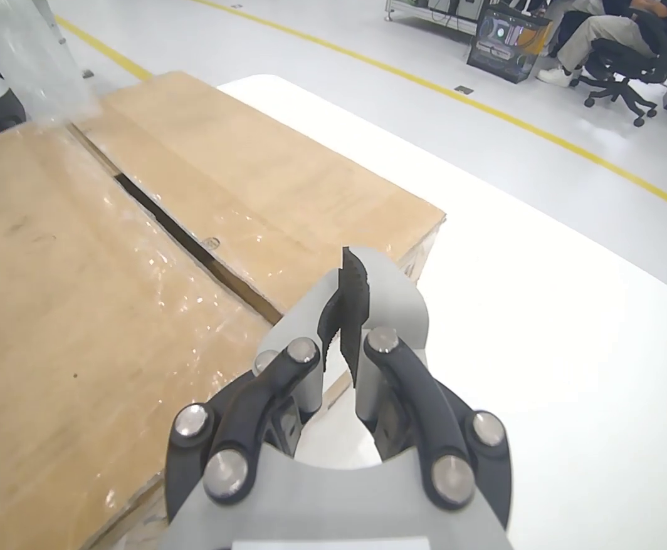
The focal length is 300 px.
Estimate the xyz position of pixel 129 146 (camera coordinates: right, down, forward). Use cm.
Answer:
(-14.7, -9.2, 21.4)

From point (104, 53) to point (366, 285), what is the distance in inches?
130.46

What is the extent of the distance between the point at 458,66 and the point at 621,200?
66.04 inches

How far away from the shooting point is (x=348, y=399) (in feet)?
0.904

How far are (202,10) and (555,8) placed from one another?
11.142 feet

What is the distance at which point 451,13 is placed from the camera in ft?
8.580

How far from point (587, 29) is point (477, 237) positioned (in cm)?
281.1

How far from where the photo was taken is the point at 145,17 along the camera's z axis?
9.282 ft

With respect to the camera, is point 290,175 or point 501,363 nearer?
point 290,175

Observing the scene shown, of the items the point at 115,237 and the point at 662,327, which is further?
the point at 662,327

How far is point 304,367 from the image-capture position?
8.1 centimetres

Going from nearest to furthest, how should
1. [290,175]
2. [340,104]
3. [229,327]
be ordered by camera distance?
1. [229,327]
2. [290,175]
3. [340,104]

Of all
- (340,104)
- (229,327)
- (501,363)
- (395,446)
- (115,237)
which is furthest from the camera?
(340,104)

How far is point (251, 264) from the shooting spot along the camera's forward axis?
15.6 cm

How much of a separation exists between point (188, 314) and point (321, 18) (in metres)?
3.868

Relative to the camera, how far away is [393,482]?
0.188 feet

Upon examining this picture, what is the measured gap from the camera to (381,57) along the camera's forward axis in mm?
2357

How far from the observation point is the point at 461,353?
0.990ft

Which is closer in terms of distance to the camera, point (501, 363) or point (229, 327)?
point (229, 327)

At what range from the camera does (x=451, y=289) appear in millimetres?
346

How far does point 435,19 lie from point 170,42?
2.411 meters

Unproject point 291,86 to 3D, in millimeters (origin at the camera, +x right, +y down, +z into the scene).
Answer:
(-96, -408, 641)

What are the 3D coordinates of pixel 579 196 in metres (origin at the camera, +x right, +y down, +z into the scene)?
(1.238, -0.397, 1.413)
